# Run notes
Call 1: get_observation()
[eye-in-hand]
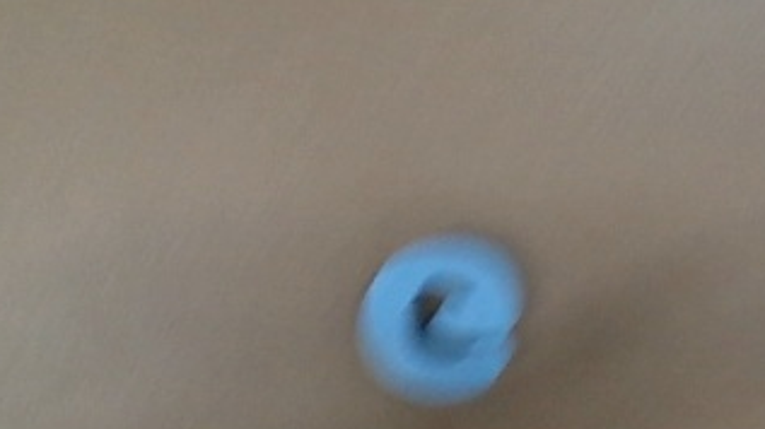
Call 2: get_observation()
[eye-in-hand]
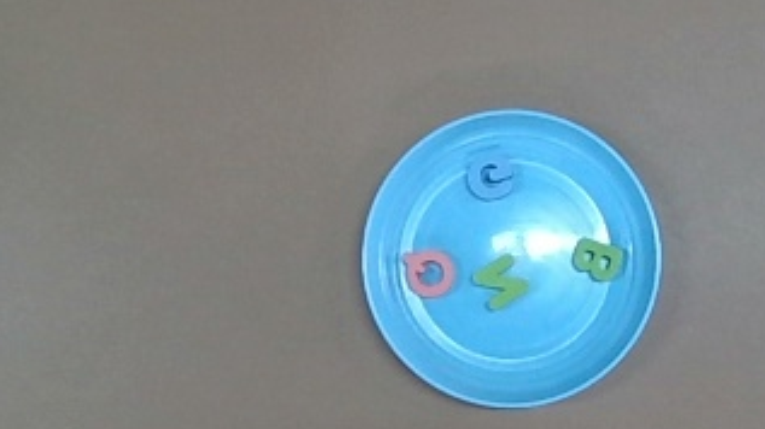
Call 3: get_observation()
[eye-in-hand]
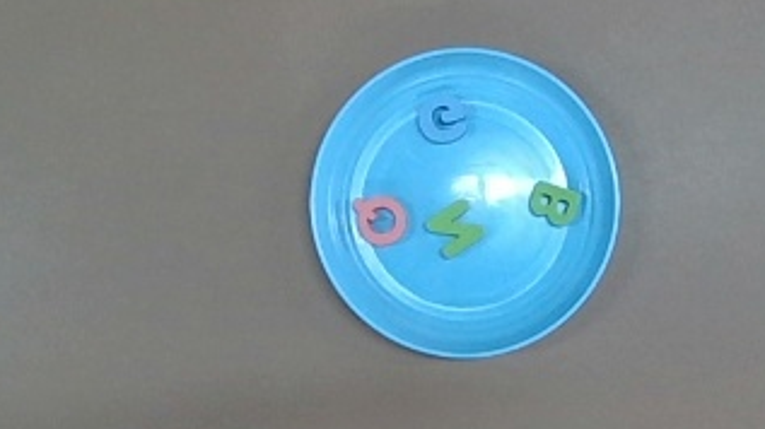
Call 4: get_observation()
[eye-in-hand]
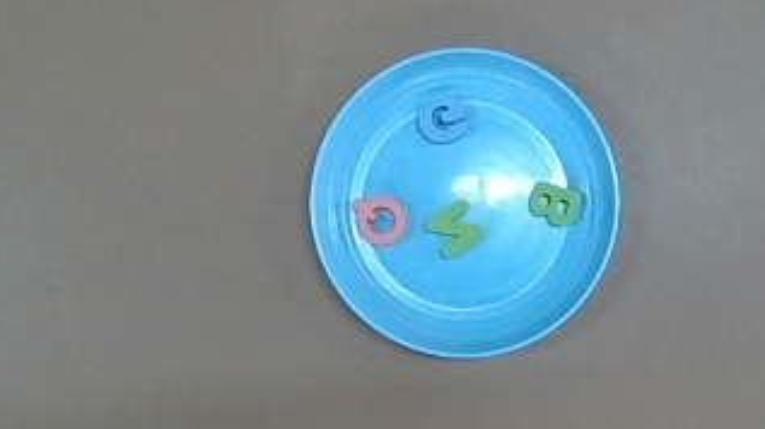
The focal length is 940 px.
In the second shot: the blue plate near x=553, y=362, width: 201 millimeters
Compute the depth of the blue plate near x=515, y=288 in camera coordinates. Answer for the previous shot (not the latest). 619 millimeters
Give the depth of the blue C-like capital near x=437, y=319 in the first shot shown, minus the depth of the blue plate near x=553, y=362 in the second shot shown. -439 millimeters
